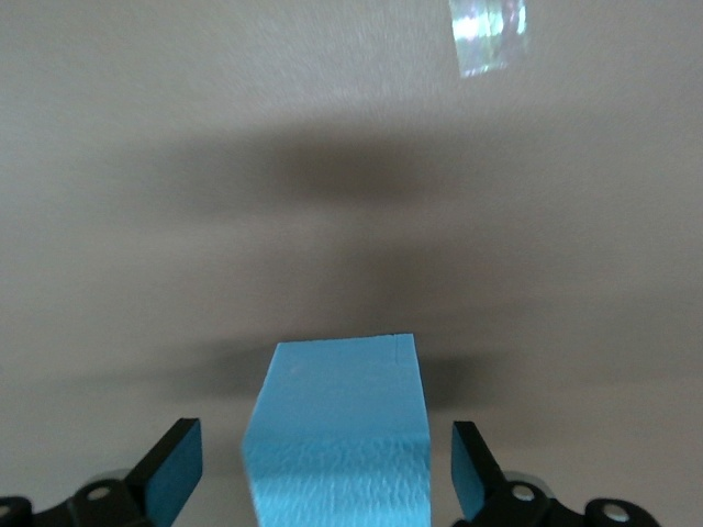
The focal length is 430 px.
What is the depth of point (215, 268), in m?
0.179
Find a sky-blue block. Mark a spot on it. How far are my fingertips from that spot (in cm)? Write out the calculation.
Where the fingertips would meet: pixel (328, 429), depth ~ 16.4 cm
Sky-blue block: pixel (335, 449), depth ~ 12.9 cm
Ahead = object depth - fingertip depth = 12.9 - 16.4 = -3.5 cm
Right of the fingertips ~ 0.4 cm
Down from the fingertips ~ -0.7 cm
Total distance = sqrt(ahead**2 + right**2 + down**2) = sqrt((-3.5)**2 + 0.4**2 + (-0.7)**2) = 3.6 cm
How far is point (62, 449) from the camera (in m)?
0.218
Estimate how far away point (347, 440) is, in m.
0.128
